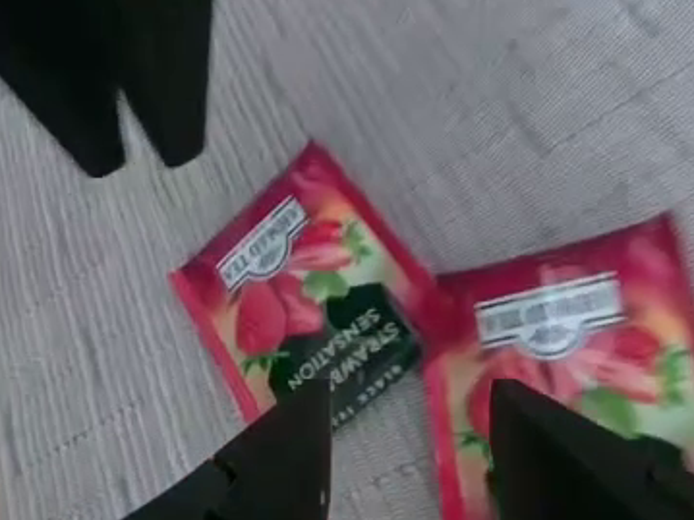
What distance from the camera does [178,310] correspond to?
201mm

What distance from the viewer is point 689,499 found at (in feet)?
0.201

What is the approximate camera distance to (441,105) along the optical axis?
0.608 feet

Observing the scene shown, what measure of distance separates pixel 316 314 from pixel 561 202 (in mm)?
72

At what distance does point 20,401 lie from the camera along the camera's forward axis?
0.715 ft

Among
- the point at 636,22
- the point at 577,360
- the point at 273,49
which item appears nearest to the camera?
the point at 577,360

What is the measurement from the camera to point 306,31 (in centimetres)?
21.8

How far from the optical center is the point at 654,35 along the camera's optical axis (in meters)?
0.165

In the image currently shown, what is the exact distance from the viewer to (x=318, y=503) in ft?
0.283

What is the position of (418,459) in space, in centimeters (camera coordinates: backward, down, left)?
(-15.2, 4.9, -1.8)

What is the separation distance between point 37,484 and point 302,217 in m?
0.124

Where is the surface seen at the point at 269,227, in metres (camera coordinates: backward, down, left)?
(-0.195, -0.010, 0.024)

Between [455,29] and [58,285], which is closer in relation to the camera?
[455,29]

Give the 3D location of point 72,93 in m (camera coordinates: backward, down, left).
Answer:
(-0.151, -0.039, 0.065)

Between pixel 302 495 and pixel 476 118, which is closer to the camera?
pixel 302 495

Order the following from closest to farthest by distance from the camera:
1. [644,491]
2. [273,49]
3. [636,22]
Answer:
1. [644,491]
2. [636,22]
3. [273,49]

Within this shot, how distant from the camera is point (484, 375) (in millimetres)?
148

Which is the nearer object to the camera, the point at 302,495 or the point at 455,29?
the point at 302,495

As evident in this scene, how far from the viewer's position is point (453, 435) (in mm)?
146

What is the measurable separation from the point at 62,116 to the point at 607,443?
13.7 centimetres

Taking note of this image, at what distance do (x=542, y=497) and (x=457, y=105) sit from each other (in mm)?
128

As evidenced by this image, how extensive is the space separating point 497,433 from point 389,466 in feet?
0.210

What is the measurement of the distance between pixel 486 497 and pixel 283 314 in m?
0.076
